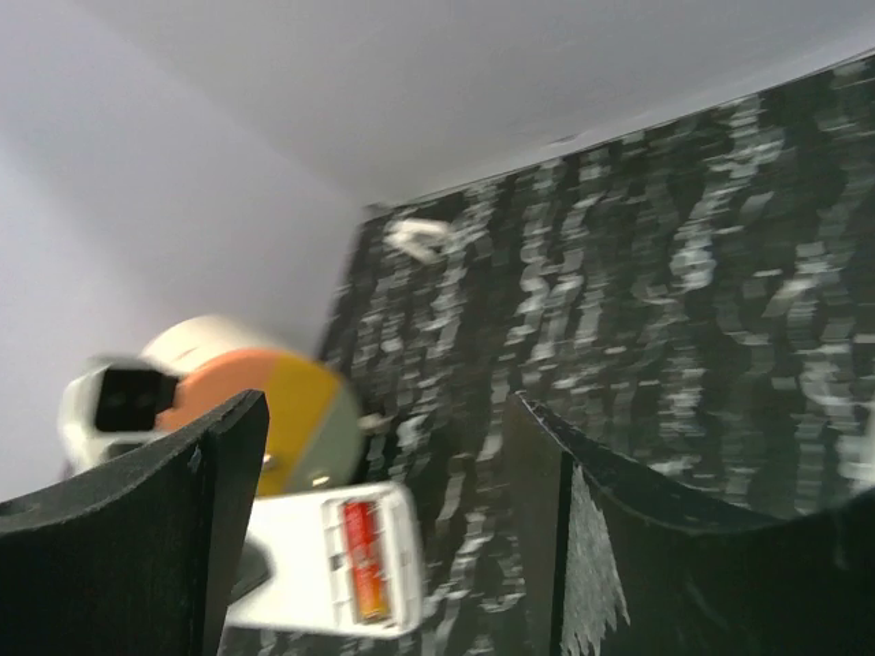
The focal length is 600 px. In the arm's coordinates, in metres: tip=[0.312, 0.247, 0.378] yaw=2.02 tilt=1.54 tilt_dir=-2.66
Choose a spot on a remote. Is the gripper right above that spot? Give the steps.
Remote: pixel (331, 559)
Going straight down, the gripper lands at: (817, 619)
Error right in the image ≈ -0.091 m
Error up in the image ≈ -0.007 m (measured in the arm's xy plane; from this camera angle, the point appears above the landing spot)
Image right, in the arm's axes = (cos(yaw), sin(yaw)) = (cos(2.02), sin(2.02)) = (-0.434, 0.901)
Image up, in the arm's axes = (-sin(yaw), cos(yaw)) = (-0.901, -0.434)
Move = error right × image right + error up × image up = -0.091 × (-0.434, 0.901) + (-0.007) × (-0.901, -0.434) = (0.046, -0.079) m
Target = tip + move = (0.312, 0.247) + (0.046, -0.079) = (0.358, 0.168) m
Distance to move = √(0.046² + (-0.079)²) = 0.091 m
Lined up (within 0.02 m)? 0.091 ≥ 0.02, so no
